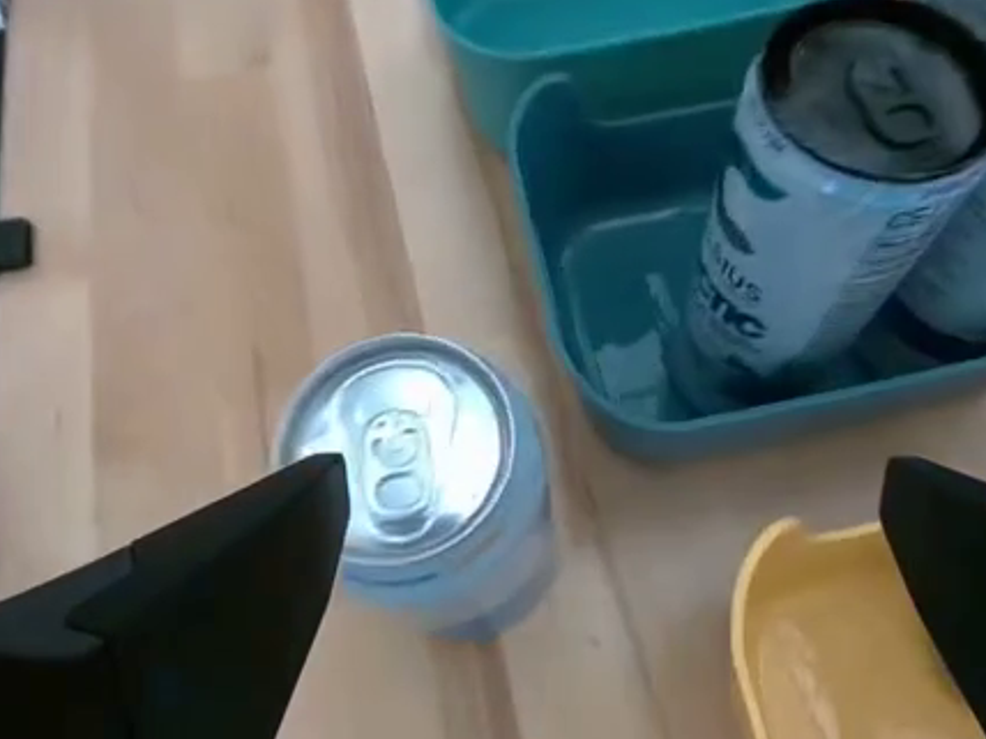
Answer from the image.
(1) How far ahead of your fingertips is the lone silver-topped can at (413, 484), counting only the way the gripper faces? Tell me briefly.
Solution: That'd be 4.8 centimetres.
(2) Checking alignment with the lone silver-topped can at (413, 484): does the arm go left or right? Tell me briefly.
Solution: Going by the photo, left.
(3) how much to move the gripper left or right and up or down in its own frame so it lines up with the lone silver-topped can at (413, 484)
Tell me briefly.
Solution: Move the gripper 4.0 centimetres left and 3.0 centimetres down.
